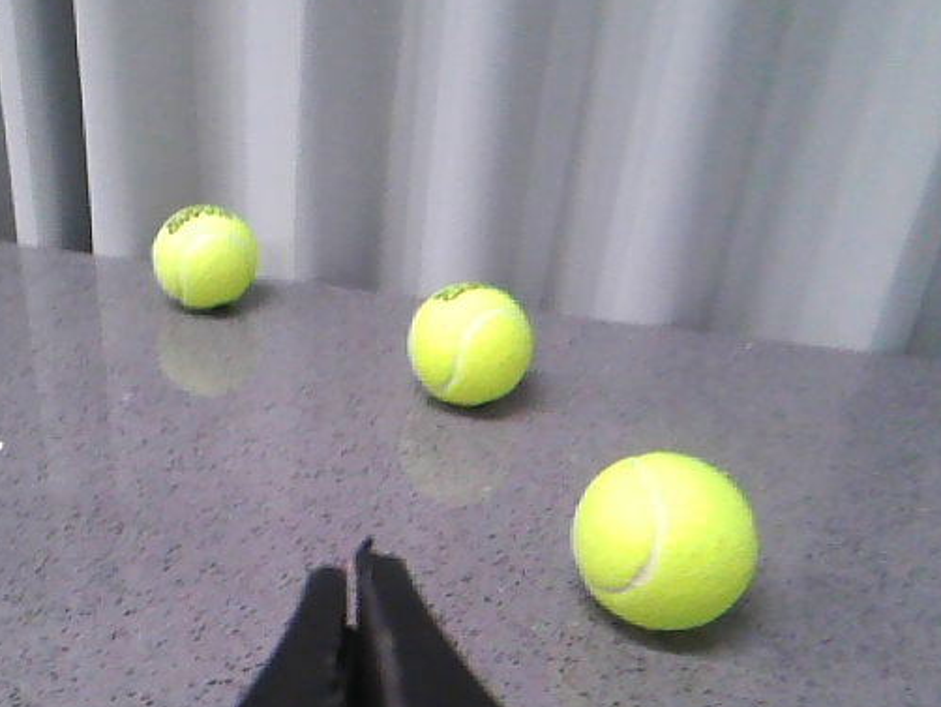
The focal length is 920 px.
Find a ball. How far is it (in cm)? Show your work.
Pixel: (666, 544)
Opposite edges: (664, 452), (664, 629)
Size in the image = 629 - 452 = 177 px
Real size ≈ 6.5 cm
Distance = focal length × real size / size in the image = 920 × 6.5 / 177 = 33.8 cm
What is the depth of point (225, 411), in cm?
49.7
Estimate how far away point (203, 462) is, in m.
0.449
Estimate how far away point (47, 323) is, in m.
0.595
